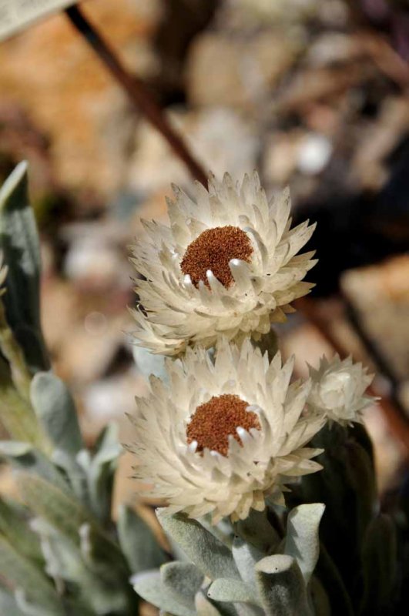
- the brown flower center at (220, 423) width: 1.1 cm
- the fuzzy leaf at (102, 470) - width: 0.6 cm
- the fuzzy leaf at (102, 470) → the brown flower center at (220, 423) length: 6.3 cm
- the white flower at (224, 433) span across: 3.0 cm
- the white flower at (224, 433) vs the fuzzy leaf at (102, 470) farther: the fuzzy leaf
